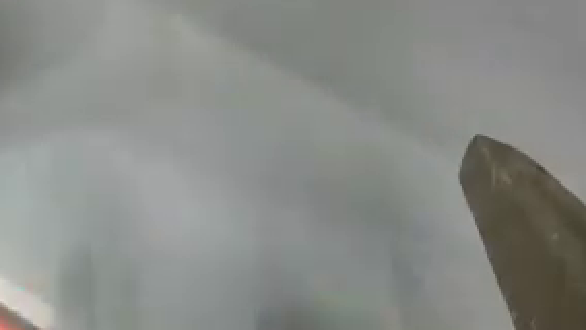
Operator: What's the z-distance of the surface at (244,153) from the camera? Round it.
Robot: About 25 centimeters.
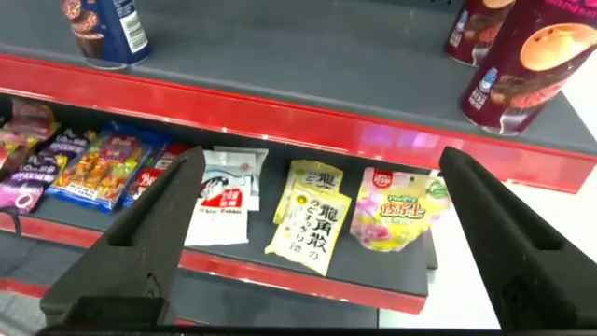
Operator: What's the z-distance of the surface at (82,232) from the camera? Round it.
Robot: About 65 centimeters.
